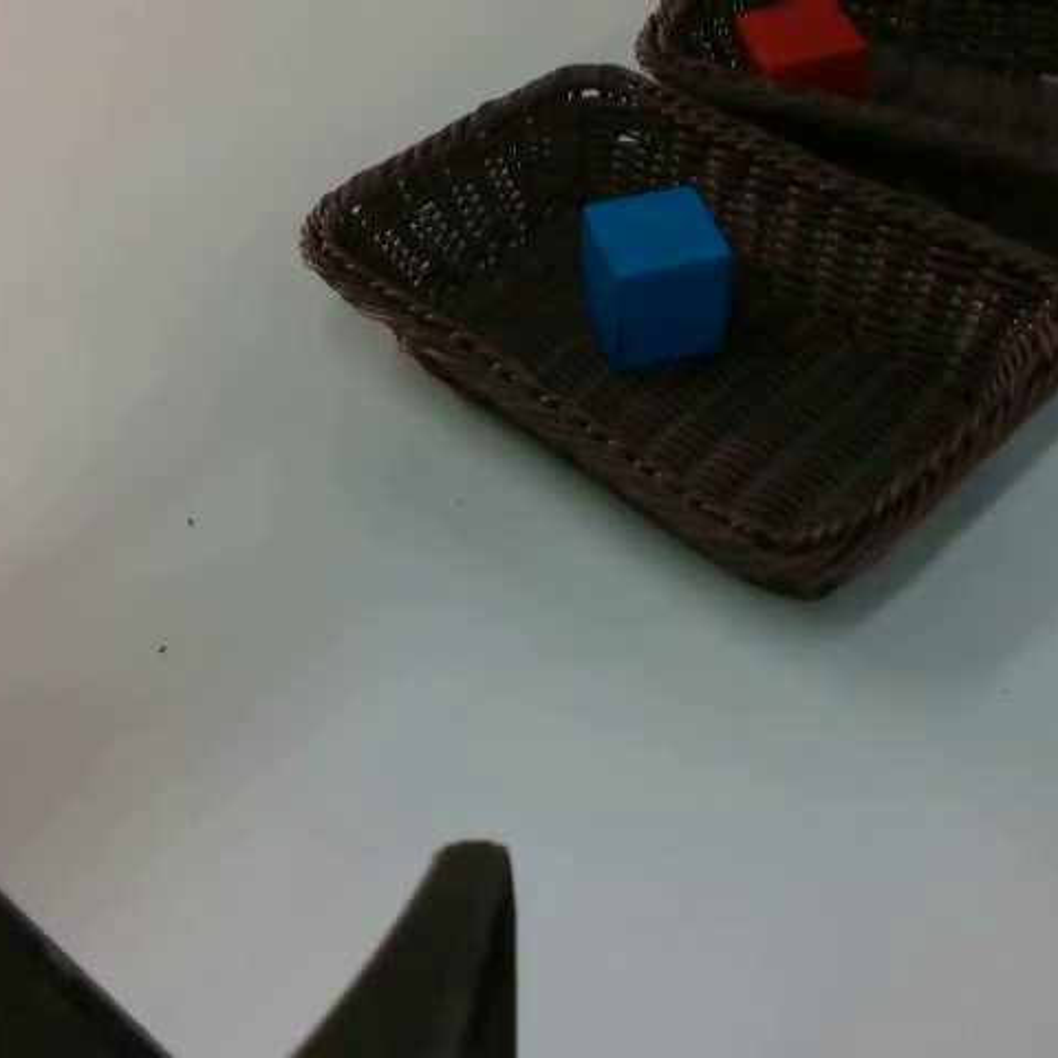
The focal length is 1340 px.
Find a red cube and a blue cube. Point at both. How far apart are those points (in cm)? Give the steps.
Red cube: at (801, 42), depth ≈ 63.3 cm
Blue cube: at (655, 274), depth ≈ 53.3 cm
Difference in the image plane ≈ 14.9 cm
Depth difference = 63.3 - 53.3 = 10.0 cm
Distance = sqrt(difference in the image plane^2 + depth difference^2) = sqrt(14.9^2 + 10.0^2) = 17.9 cm
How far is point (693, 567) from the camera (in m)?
0.514
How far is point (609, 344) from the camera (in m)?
0.569
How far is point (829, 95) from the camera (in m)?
0.597
